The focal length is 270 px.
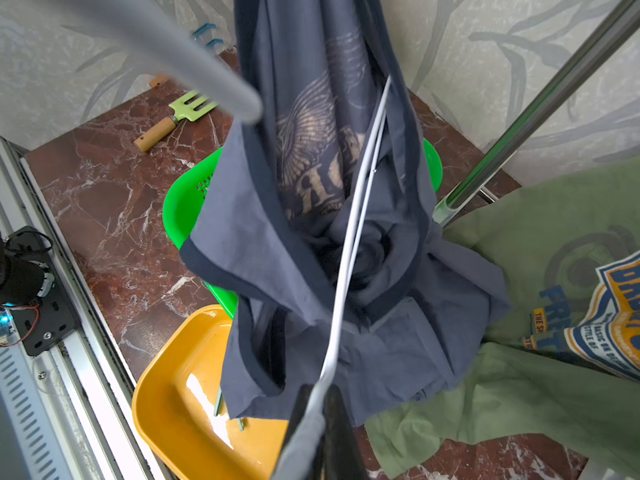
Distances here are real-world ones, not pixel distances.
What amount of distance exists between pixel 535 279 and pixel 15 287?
0.720 metres

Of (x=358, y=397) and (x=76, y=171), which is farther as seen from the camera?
(x=76, y=171)

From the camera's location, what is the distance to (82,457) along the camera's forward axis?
34.7 cm

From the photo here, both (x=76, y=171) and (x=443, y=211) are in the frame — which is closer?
(x=443, y=211)

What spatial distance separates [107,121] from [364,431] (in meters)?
0.696

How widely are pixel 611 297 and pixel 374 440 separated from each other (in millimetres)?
310

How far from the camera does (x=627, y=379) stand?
255 millimetres

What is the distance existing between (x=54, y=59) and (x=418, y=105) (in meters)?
0.710

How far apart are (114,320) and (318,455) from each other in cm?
47.0

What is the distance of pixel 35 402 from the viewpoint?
0.366m

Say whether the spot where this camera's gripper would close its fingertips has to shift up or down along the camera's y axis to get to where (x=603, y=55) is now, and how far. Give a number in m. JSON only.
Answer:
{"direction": "up", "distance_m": 0.185}

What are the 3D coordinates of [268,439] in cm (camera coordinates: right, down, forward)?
(-6.9, 25.0, 36.0)

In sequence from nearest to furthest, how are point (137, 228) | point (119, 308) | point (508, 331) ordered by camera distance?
point (508, 331), point (119, 308), point (137, 228)

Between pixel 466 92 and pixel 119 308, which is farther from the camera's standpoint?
pixel 466 92

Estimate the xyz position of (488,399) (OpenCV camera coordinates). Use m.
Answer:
(0.211, 0.186, 0.339)

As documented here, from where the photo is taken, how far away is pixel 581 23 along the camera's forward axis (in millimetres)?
366

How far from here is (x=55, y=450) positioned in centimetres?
34.7

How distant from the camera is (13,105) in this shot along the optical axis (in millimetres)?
500

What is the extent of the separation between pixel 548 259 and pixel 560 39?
0.296 metres

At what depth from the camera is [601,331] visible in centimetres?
26.6

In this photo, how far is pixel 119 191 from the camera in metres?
0.485

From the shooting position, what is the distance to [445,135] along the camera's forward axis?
55.5 cm

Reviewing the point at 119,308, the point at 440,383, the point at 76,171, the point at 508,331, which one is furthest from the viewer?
the point at 76,171

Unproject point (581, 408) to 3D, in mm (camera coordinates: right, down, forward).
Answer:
(247, 149, 256)

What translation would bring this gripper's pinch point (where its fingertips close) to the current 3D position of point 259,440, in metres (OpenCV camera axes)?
(-0.082, 0.200, 0.265)

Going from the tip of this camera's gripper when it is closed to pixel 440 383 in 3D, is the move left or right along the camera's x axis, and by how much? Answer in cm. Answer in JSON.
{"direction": "right", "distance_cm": 14.9}

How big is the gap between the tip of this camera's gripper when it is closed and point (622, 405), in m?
0.306
